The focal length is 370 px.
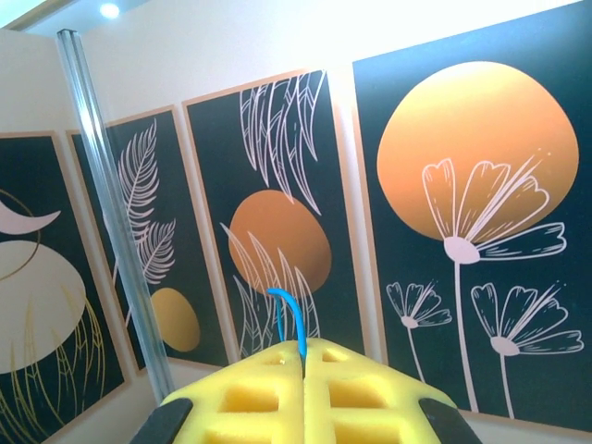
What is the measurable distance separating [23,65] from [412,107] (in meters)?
0.77

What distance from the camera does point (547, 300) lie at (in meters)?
0.53

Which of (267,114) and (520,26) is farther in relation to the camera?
(267,114)

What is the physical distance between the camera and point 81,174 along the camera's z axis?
0.84 metres

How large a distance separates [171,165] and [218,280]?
274mm

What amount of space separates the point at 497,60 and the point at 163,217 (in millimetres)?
711

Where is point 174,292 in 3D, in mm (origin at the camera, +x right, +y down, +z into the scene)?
(-299, 165, 898)

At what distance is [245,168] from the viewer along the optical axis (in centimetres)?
70.8

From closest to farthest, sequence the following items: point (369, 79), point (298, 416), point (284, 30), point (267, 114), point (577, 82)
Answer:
point (298, 416)
point (577, 82)
point (369, 79)
point (284, 30)
point (267, 114)

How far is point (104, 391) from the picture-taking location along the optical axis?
86.2 centimetres

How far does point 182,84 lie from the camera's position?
723 millimetres

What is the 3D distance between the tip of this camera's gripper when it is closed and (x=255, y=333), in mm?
753

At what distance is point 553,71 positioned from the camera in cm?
45.9

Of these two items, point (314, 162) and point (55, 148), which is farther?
point (55, 148)

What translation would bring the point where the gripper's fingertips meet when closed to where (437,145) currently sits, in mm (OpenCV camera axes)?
(209, -154, 451)

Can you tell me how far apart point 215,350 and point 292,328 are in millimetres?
245

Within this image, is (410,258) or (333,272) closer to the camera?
(410,258)

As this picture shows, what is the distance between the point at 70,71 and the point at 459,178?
2.756ft

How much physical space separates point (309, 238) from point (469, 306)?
0.29 meters

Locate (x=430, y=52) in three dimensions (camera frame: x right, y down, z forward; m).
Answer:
(0.192, -0.246, 0.515)

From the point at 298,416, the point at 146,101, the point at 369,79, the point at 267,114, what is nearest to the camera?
the point at 298,416

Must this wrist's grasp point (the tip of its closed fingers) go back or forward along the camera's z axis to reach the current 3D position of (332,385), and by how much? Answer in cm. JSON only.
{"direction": "back", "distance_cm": 2.3}

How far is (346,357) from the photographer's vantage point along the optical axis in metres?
0.08

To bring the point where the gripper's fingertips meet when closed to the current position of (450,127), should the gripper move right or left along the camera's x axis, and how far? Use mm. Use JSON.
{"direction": "right", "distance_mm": 223}

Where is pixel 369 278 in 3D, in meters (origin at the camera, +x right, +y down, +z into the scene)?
(0.132, 0.095, 0.652)

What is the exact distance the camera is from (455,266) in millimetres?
579

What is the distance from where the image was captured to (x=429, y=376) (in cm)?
64.9
